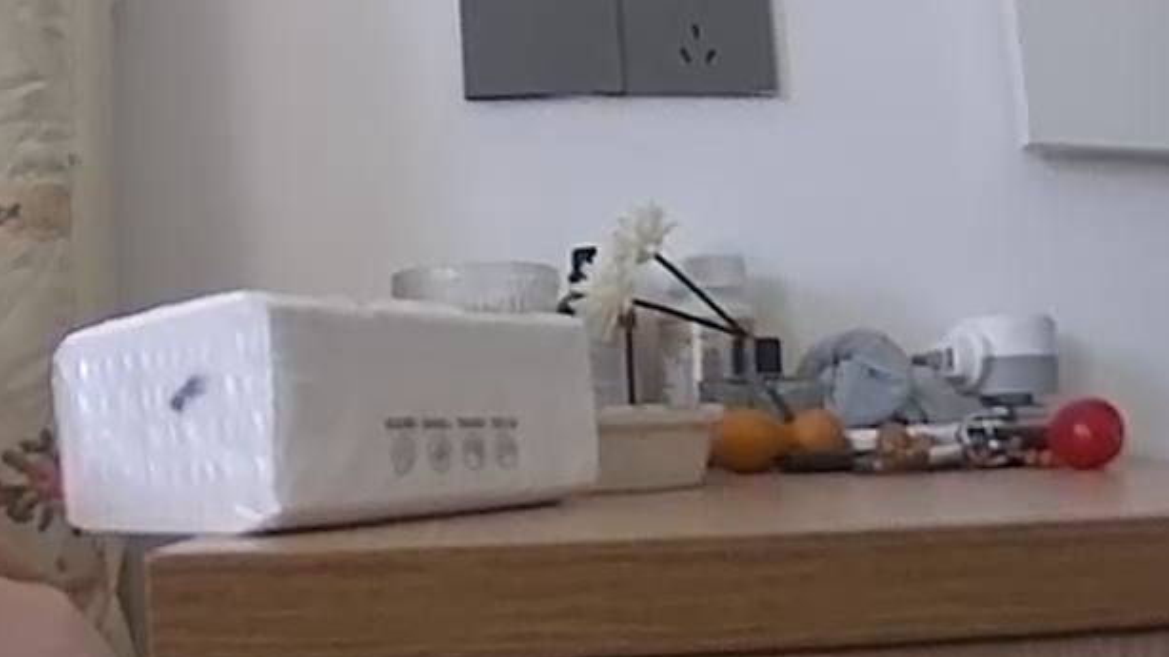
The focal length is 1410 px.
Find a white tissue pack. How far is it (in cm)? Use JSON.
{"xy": [315, 425], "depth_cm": 33.1}
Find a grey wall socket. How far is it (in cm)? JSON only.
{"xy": [619, 21], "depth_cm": 71.9}
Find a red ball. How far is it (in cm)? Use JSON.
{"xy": [1088, 435], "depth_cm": 50.8}
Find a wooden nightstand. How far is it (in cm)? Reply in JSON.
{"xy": [907, 549], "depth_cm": 28.3}
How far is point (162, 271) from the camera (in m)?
0.73
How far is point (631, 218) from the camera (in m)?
0.62
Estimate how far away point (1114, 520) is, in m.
0.28
